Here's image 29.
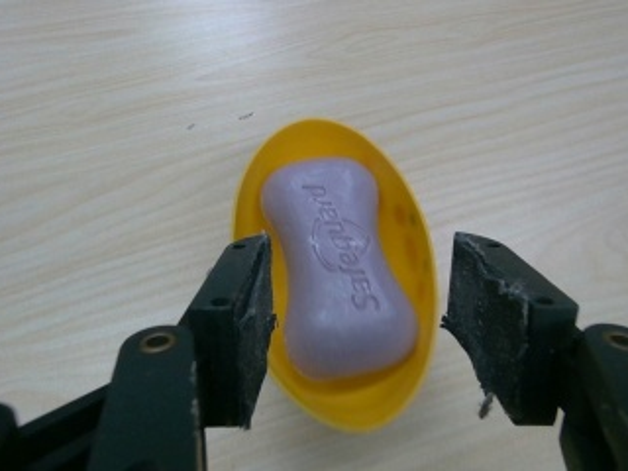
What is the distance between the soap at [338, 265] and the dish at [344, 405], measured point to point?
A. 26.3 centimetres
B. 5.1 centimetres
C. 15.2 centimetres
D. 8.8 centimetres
B
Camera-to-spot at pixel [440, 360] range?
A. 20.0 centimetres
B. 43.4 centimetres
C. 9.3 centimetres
A
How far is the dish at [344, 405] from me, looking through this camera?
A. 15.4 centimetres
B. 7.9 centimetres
A
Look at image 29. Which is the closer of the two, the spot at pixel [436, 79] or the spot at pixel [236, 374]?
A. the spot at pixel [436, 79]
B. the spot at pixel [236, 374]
B
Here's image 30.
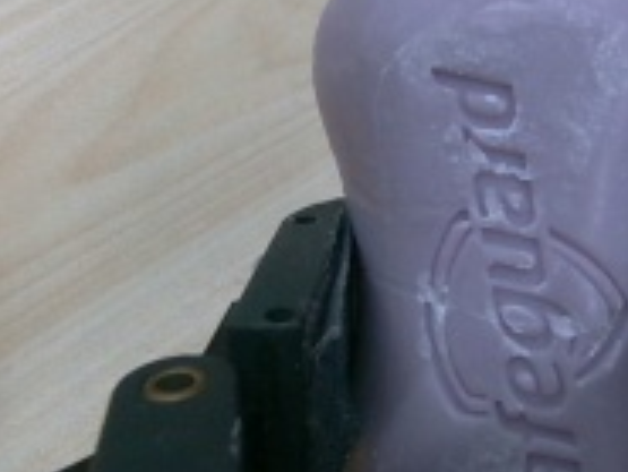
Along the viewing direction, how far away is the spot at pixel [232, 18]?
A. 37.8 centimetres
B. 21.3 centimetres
B
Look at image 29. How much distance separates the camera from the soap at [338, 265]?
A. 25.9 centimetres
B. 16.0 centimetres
B
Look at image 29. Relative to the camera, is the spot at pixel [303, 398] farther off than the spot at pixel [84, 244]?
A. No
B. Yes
A
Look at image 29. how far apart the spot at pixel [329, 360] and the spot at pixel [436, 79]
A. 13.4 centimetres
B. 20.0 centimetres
B
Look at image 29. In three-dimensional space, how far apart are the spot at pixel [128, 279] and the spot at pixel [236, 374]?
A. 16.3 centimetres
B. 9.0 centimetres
A
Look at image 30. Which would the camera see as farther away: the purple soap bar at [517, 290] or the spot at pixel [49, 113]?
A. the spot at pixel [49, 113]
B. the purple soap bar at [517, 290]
A
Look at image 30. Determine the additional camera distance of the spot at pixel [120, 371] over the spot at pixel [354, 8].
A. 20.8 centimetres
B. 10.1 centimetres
B
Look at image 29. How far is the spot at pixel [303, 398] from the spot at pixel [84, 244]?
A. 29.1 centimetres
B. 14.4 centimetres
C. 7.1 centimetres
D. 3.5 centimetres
B
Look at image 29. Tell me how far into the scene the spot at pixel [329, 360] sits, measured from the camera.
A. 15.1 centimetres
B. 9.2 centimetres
A
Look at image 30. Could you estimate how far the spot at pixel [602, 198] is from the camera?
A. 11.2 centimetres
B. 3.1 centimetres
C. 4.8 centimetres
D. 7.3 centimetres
D
